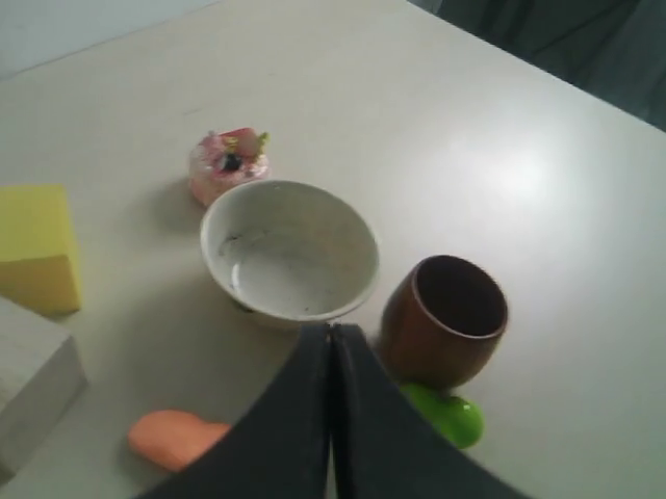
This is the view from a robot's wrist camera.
Operator: Along the viewing direction, how far away is the surface at (633, 368)? Report lengths in cm.
Robot: 41.9
Operator: Compare the depth of the surface at (652, 310) and the surface at (647, 148). Which is farther?
Robot: surface at (647, 148)
Operator: Say the depth of the surface at (573, 197). Report lengths in cm.
Robot: 56.5
Operator: Of the surface at (138, 68) and the surface at (361, 278), which is a longer way from the camera?
Robot: surface at (138, 68)
Operator: Any idea how far the surface at (652, 310) is from the surface at (647, 148)? Report lengths in cm.
Robot: 30.1
